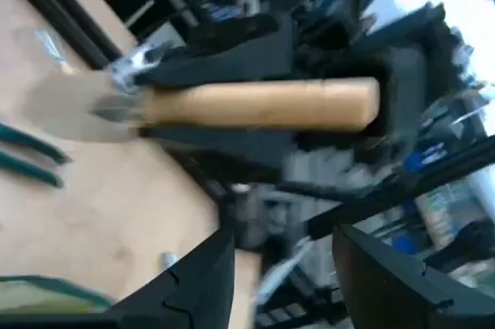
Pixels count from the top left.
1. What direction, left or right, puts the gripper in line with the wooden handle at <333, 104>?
right
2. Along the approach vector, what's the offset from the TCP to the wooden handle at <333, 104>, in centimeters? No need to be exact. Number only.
4
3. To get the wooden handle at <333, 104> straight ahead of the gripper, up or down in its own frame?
up
